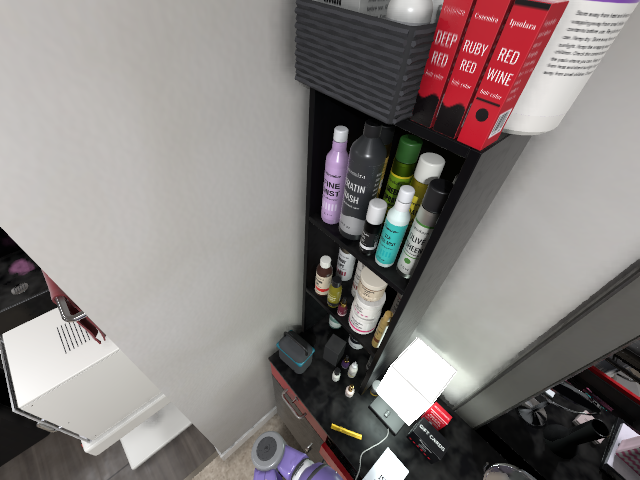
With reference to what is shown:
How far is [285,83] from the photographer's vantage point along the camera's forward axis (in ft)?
1.756

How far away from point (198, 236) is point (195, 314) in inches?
9.46

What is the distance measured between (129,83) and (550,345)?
929 millimetres

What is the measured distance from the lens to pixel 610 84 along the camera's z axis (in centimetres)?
44.2

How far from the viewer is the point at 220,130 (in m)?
0.501

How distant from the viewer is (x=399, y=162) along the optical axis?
2.052ft

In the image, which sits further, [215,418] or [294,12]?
[215,418]

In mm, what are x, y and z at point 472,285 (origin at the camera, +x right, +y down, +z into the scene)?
(405, 121, 795)

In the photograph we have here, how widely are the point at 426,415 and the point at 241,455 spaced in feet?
3.656

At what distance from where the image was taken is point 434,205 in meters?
0.504

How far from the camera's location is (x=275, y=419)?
1708mm

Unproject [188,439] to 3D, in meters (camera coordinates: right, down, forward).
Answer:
(-0.712, 1.079, 1.619)

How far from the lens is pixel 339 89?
450mm

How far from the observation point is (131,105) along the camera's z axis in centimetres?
39.5

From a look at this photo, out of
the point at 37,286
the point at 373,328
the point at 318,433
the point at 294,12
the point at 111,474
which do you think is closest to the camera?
the point at 294,12

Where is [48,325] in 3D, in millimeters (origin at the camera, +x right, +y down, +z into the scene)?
(-938, 295, 1033)

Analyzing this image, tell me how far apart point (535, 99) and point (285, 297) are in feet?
2.715

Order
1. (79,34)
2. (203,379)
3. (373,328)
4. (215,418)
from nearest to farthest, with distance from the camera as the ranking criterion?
(79,34) → (373,328) → (203,379) → (215,418)

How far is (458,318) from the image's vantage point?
88.8 centimetres

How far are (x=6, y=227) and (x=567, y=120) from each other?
2.742ft

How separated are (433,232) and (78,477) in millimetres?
2076

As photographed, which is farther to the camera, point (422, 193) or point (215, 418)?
point (215, 418)

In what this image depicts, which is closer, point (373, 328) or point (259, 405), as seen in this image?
point (373, 328)
